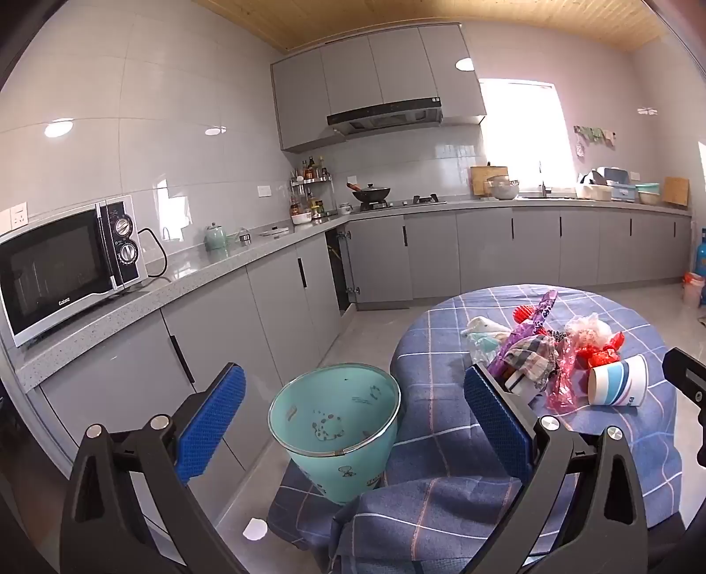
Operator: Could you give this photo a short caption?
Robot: Robot grippers in a grey kitchen
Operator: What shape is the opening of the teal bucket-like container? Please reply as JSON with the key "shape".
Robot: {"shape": "round"}
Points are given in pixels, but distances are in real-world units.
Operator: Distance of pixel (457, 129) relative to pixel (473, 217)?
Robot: 0.97 m.
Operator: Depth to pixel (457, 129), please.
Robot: 2.03 m.
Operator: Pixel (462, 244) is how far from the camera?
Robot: 1.86 m.
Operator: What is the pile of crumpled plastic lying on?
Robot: A table with a blue checked cloth
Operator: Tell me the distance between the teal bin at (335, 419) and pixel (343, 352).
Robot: 1.16 m.
